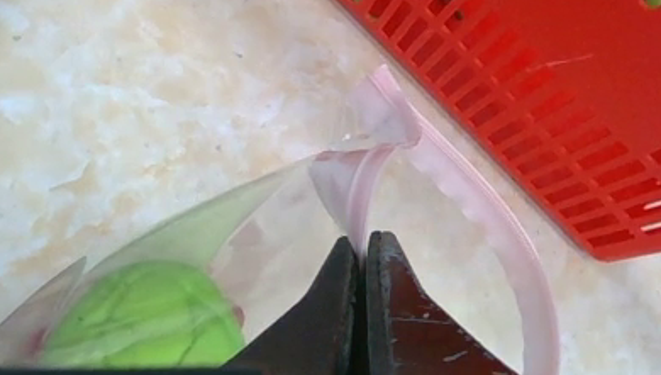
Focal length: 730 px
The point at (453, 139) — depth? No need to be exact. Answer in a sentence. Answer: I'd estimate 51 cm.
Need the closer of the point at (324, 83) and the point at (112, 121) to the camera. Tell me briefly. Answer: The point at (112, 121), it seems.
Estimate the camera's range to the point at (411, 243). No need to be exact. Tell me briefly. Answer: Approximately 47 cm.
Depth reading at the point at (658, 212)? No need to be exact. Answer in a sentence. Answer: That's 44 cm.
Depth reading at the point at (460, 296)? No need to be exact. Answer in a sentence. Answer: I'd estimate 47 cm.
So how far is the point at (658, 212) from the point at (324, 83)? No need to be exact. Tell me briefly. Answer: Roughly 23 cm.
How far into the scene is the point at (422, 177), counting from the camera? No need to be exact. Answer in a sentence. Answer: The point at (422, 177) sits about 49 cm away.
